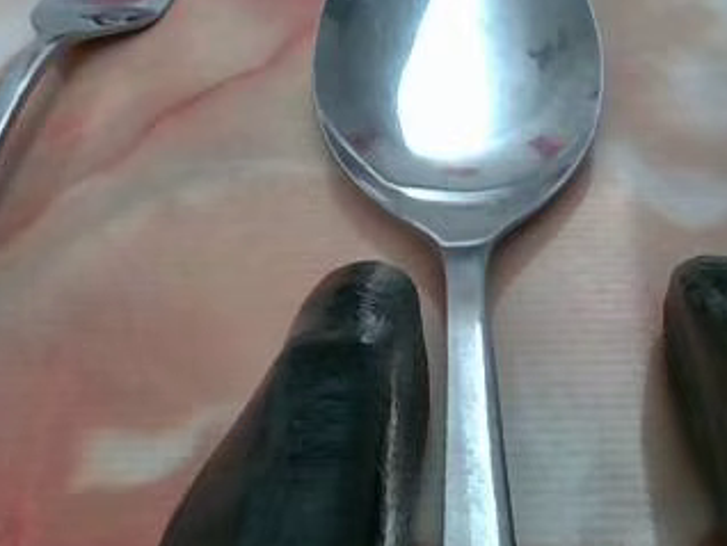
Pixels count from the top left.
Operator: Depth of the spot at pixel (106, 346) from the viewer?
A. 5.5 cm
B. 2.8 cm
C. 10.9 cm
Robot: C
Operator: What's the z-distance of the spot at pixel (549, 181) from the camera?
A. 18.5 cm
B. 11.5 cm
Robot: B
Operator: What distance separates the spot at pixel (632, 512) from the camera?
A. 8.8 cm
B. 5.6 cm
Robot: A
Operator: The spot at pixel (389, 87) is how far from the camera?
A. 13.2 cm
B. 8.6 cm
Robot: A
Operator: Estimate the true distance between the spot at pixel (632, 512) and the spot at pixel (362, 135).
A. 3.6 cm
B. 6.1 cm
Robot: B
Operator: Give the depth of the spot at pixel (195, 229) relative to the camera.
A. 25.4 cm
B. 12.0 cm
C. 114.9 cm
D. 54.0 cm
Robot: B
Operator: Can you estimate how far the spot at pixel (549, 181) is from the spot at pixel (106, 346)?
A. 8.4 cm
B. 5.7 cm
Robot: B
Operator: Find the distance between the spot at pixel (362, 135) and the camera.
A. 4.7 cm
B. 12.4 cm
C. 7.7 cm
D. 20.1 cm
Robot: B
